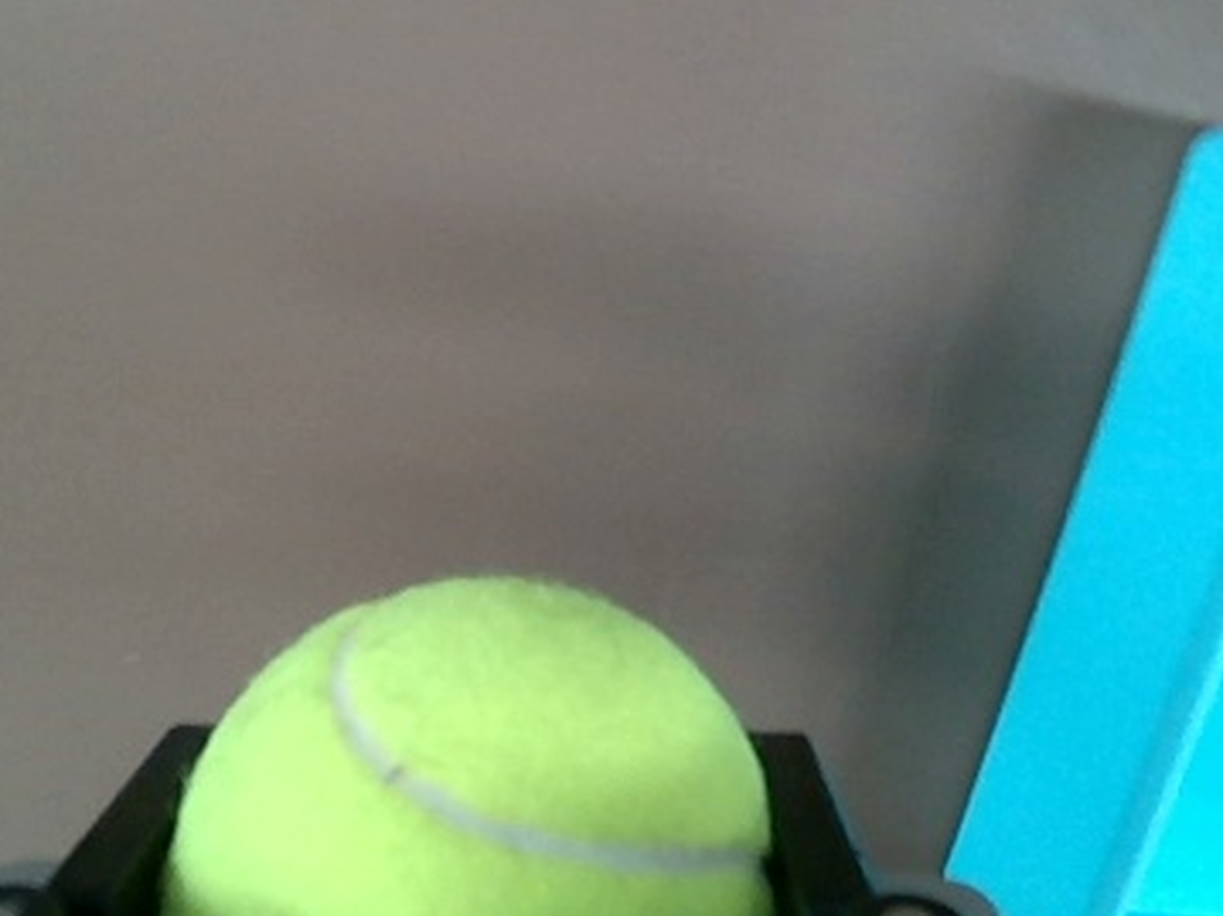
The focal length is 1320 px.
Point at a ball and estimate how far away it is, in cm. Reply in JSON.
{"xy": [478, 856], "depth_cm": 11.9}
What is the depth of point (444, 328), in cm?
41.3
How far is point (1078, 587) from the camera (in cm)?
45.4
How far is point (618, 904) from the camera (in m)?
0.120
